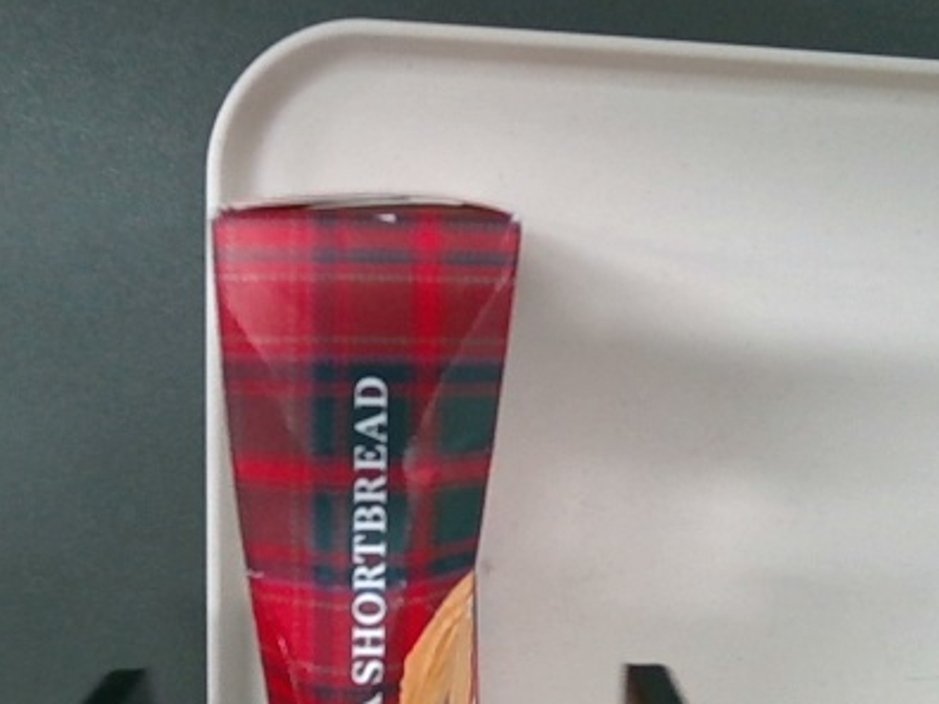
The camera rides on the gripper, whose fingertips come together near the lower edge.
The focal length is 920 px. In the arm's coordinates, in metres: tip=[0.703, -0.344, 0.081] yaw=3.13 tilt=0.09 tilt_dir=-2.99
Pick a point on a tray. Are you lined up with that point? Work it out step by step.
Tray: at (823, 403)
Where the gripper would land: (380, 685)
Offset right in the image ≈ 0.115 m
Offset up in the image ≈ 0.037 m
Image right, in the arm's axes = (cos(yaw), sin(yaw)) = (cos(3.13), sin(3.13)) = (-1.000, 0.012)
Image up, in the arm's axes = (-sin(yaw), cos(yaw)) = (-0.012, -1.000)
Move = offset right · image right + offset up · image up = 0.115 · (-1.000, 0.012) + 0.037 · (-0.012, -1.000) = (-0.115, -0.036) m
Target = tip + move = (0.703, -0.344) + (-0.115, -0.036) = (0.588, -0.380) m
Distance to move = √((-0.115)² + (-0.036)²) = 0.121 m
Lined up (within 0.02 m)? 0.121 ≥ 0.02, so no
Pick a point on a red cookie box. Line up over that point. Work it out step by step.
Red cookie box: at (357, 476)
Where the gripper would land: (380, 685)
Offset right in the image ≈ -0.003 m
Offset up in the image ≈ 0.048 m
Image right, in the arm's axes = (cos(yaw), sin(yaw)) = (cos(3.13), sin(3.13)) = (-1.000, 0.012)
Image up, in the arm's axes = (-sin(yaw), cos(yaw)) = (-0.012, -1.000)
Move = offset right · image right + offset up · image up = -0.003 · (-1.000, 0.012) + 0.048 · (-0.012, -1.000) = (0.002, -0.048) m
Target = tip + move = (0.703, -0.344) + (0.002, -0.048) = (0.705, -0.392) m
Distance to move = √(0.002² + (-0.048)²) = 0.048 m
Lined up before the move (within 0.02 m)? 0.048 ≥ 0.02, so no
